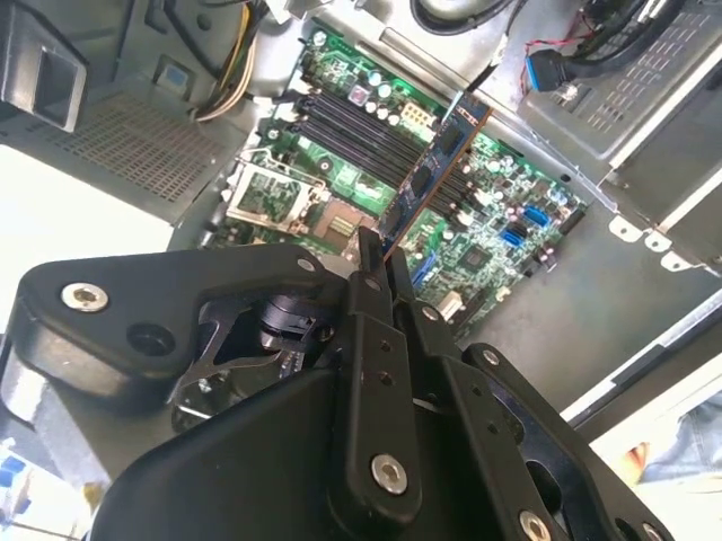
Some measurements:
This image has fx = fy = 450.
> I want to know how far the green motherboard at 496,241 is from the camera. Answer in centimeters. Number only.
36.6
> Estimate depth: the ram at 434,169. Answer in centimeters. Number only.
13.8
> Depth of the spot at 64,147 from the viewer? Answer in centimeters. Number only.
20.7
